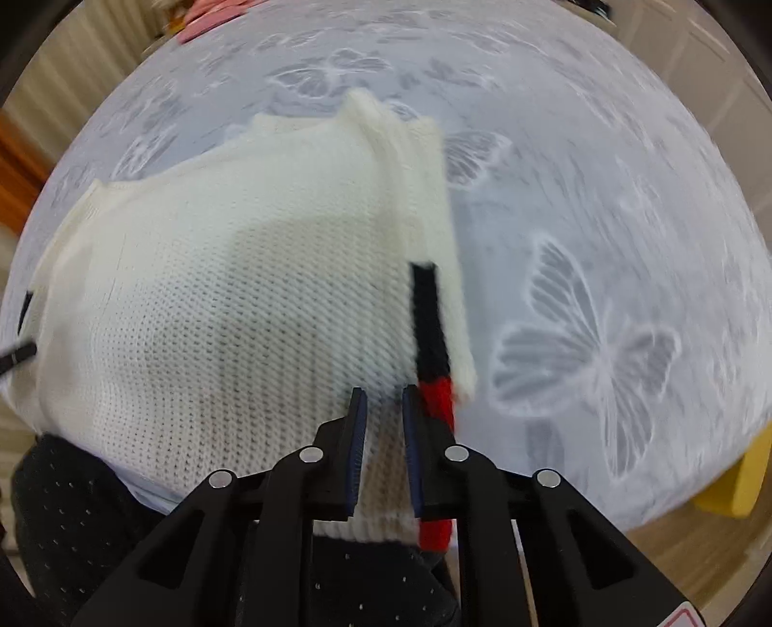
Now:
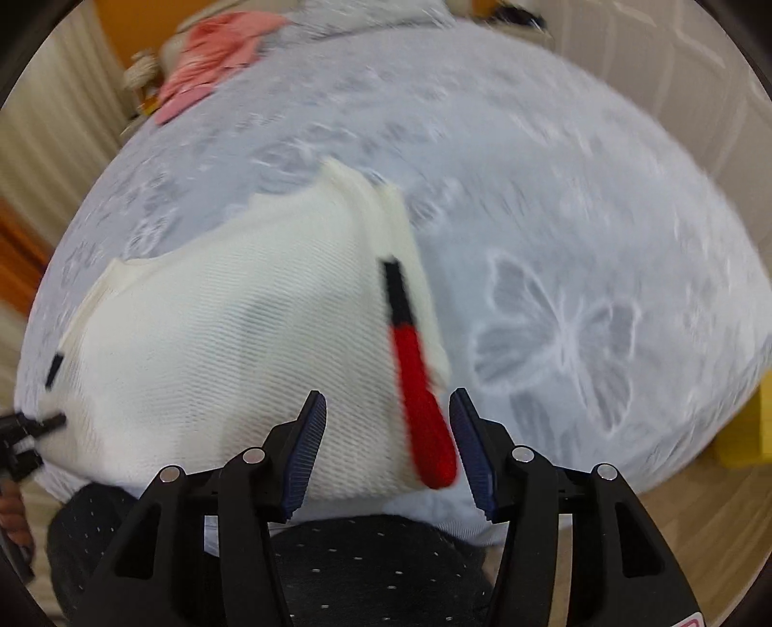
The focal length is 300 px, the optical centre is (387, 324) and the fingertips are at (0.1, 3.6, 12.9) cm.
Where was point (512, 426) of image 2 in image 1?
[522, 456]
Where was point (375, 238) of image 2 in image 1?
[403, 200]
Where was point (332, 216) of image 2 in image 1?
[349, 157]
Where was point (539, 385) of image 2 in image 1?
[563, 414]
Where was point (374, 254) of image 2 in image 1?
[400, 223]
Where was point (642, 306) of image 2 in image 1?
[683, 341]
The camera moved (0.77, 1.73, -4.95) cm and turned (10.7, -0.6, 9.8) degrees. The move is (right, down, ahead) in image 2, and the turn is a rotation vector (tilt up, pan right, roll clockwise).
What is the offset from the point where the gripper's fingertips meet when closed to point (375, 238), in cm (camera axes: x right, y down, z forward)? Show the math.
In image 1: (403, 200)
Lens distortion: too large to triangulate
Estimated depth ≈ 20.1 cm
Right of the camera = (x - centre x) * depth / focal length = (375 - 387) * 20.1 / 300 = -0.8 cm
Down from the camera = (y - centre y) * depth / focal length = (238 - 324) * 20.1 / 300 = -5.8 cm
From the fingertips = (right, down, depth) - fingertips = (-0.8, -5.8, 20.1) - (0.1, 3.6, 12.9) = (-0.9, -9.4, 7.2) cm
Between the fingers? no
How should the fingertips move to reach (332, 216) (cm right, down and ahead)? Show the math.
In image 1: (349, 157)
Lens distortion: too large to triangulate
Estimated depth ≈ 22.0 cm
Right of the camera ≈ -4.3 cm
Down from the camera ≈ -8.3 cm
From the fingertips = (right, down, depth) - fingertips = (-4.3, -8.3, 22.0) - (0.1, 3.6, 12.9) = (-4.4, -11.9, 9.1) cm
Between the fingers? no
